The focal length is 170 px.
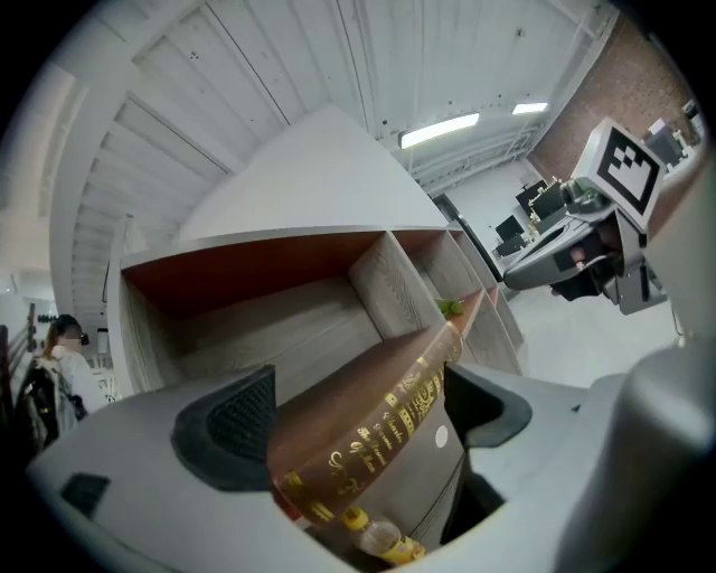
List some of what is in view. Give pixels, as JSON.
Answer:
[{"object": "person", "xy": [62, 359]}, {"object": "book", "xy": [337, 449]}]

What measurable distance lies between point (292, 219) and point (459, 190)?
3997mm

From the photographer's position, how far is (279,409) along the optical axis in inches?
6.61

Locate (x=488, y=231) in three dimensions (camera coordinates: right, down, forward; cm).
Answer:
(276.7, -116.0, 307.6)

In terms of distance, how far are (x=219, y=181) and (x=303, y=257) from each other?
1.798 metres

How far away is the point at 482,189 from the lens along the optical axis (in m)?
3.141

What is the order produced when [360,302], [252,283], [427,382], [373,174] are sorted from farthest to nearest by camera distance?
[373,174]
[360,302]
[252,283]
[427,382]

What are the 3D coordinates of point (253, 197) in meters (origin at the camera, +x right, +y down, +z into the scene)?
(-0.766, -0.620, 1.006)

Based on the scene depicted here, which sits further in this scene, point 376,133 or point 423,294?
point 376,133

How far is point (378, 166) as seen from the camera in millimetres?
849

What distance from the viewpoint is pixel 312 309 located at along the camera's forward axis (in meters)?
0.269

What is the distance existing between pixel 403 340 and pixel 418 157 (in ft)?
9.391

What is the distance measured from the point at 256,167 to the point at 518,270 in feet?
5.336

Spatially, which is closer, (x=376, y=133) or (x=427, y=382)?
(x=427, y=382)

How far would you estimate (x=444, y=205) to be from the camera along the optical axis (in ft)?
11.197

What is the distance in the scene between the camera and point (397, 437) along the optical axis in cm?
8.8

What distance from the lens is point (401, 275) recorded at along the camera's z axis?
0.255 metres

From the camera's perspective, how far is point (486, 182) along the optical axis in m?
3.122
